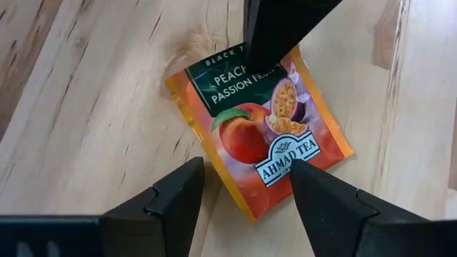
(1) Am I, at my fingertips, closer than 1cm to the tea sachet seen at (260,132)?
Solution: no
